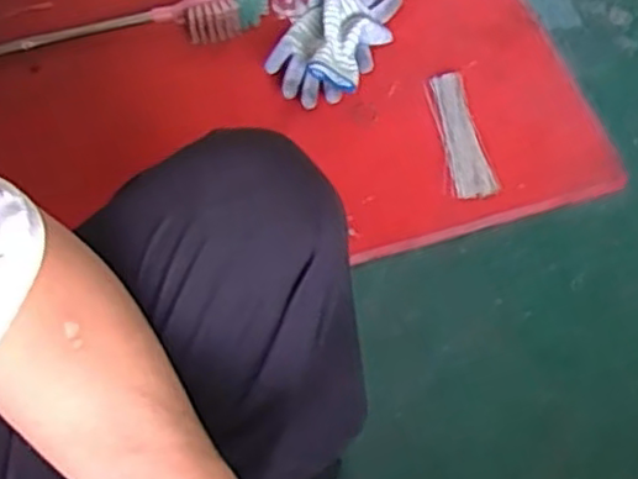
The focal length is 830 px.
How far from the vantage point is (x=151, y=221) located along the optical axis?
45.4 cm

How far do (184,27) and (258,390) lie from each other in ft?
2.541

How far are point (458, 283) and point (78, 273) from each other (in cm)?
60.6

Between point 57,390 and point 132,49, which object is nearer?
point 57,390

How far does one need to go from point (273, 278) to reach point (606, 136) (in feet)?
2.306

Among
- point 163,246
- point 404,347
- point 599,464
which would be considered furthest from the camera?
point 404,347

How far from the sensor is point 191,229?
0.447 meters

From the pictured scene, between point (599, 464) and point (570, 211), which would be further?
point (570, 211)

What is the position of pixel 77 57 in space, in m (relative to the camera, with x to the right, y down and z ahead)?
(-0.334, -0.251, 1.130)

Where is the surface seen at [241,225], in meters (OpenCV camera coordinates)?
(-0.042, -0.008, 0.444)

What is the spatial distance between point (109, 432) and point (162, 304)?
85 millimetres

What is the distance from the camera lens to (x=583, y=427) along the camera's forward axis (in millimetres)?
857

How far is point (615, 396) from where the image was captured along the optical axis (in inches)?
34.32

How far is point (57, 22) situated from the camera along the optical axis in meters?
1.195

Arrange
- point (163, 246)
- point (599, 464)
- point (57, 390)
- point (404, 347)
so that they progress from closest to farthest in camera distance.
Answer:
1. point (57, 390)
2. point (163, 246)
3. point (599, 464)
4. point (404, 347)

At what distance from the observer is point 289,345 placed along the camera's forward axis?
485mm

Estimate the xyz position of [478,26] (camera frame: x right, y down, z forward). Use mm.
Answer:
(216, -289, 1113)

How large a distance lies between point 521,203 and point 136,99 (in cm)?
53.0

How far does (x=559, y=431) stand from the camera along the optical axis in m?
0.855

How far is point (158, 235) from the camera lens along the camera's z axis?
454 mm

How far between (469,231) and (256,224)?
1.906ft

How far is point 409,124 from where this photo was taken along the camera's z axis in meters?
1.048
